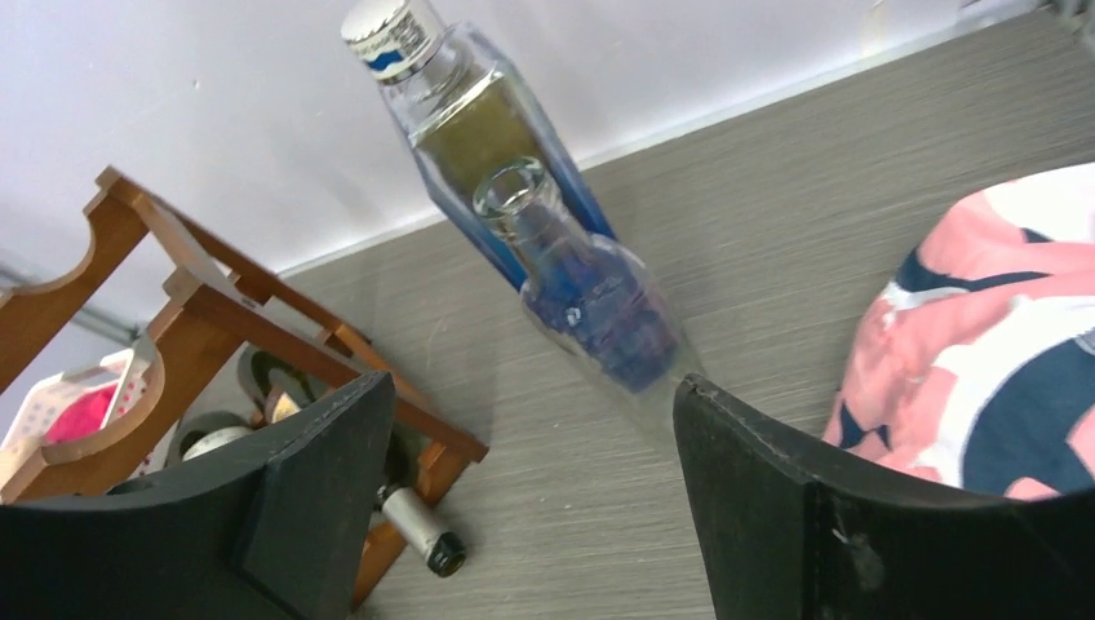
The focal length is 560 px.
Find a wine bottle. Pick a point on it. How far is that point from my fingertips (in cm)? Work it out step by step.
Where the fingertips would meet: at (529, 384), depth ≈ 14.9 cm
Wine bottle: at (469, 116), depth ≈ 21.9 cm
Ahead = object depth - fingertip depth = 21.9 - 14.9 = 7.0 cm
Right of the fingertips ≈ -2.5 cm
Down from the fingertips ≈ -9.7 cm
Distance = √(ahead² + right² + down²) = √(7.0² + (-2.5)² + (-9.7)²) = 12.2 cm
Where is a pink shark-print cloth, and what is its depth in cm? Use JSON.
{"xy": [963, 407], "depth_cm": 23.9}
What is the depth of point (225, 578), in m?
0.072
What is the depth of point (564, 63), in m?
0.503
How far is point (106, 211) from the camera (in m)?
0.393
